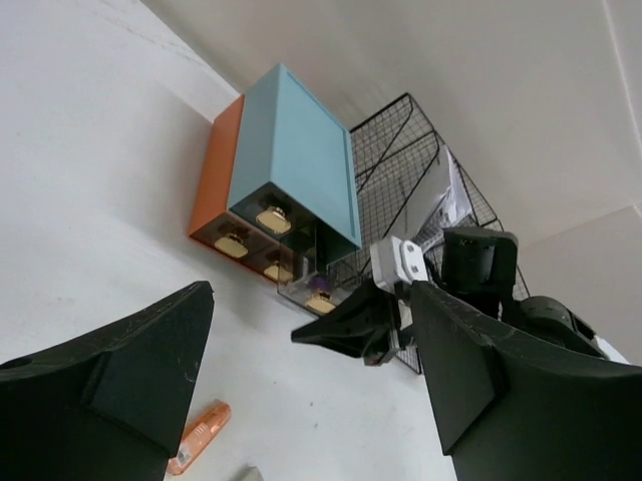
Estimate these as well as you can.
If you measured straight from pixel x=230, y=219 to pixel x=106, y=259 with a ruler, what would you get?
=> ~13.1 cm.
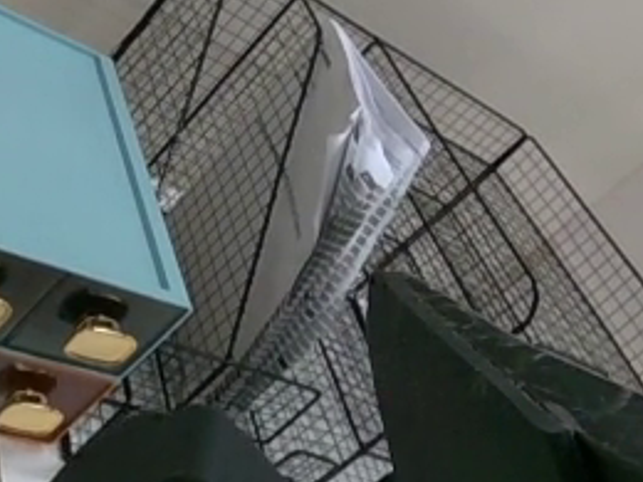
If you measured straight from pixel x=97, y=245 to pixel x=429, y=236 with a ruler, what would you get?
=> ~57.0 cm.
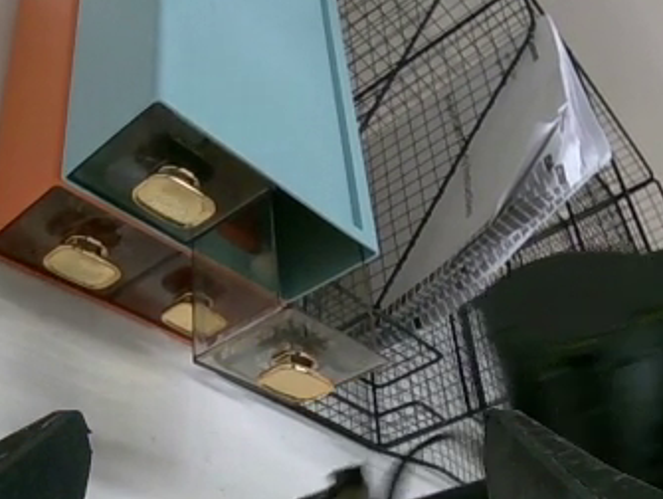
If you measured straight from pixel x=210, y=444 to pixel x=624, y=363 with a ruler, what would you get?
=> ~32.0 cm.
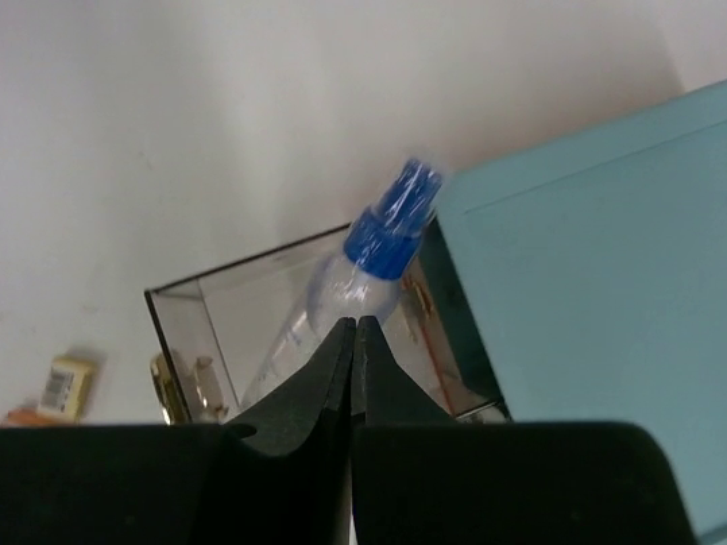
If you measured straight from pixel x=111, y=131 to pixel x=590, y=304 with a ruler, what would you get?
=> ~28.9 cm.
